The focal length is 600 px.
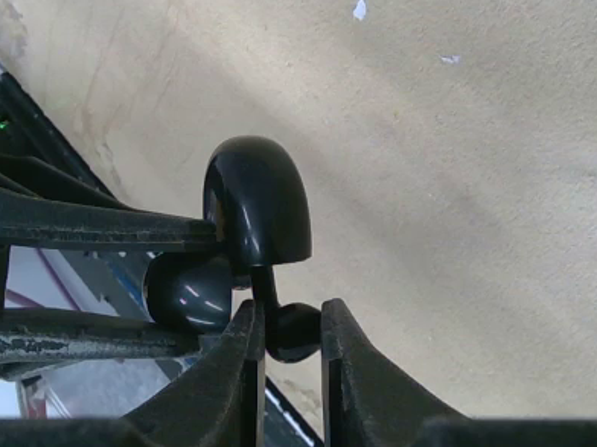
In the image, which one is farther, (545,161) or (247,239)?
(545,161)

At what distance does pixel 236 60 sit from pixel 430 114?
0.316 ft

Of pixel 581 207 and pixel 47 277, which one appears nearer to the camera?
pixel 581 207

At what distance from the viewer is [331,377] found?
0.094 m

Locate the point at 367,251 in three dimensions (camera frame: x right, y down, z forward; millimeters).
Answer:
(29, 12, 249)

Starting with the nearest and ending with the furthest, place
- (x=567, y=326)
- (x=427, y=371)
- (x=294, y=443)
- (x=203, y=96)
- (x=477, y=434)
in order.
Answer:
(x=477, y=434) < (x=567, y=326) < (x=427, y=371) < (x=203, y=96) < (x=294, y=443)

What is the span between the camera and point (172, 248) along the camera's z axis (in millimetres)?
137

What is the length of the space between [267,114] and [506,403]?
0.152 m

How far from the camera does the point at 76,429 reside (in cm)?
3.3

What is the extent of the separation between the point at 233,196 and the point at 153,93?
198 millimetres

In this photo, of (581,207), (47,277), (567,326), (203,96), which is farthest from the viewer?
(47,277)

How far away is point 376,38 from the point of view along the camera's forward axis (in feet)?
0.659

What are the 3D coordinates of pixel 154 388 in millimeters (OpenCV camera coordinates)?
(-122, 140, 502)

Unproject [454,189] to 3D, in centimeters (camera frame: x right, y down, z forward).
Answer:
(5.3, -1.2, 20.4)

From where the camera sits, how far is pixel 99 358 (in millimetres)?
134

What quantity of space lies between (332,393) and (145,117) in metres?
0.273

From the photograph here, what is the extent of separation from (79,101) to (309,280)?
0.667 feet

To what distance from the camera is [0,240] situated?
0.133 metres

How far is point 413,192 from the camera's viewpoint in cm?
21.8

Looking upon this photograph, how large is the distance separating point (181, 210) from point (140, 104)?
64 mm

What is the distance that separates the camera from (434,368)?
0.250m

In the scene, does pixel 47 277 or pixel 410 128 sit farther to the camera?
pixel 47 277

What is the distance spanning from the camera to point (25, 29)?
396 mm
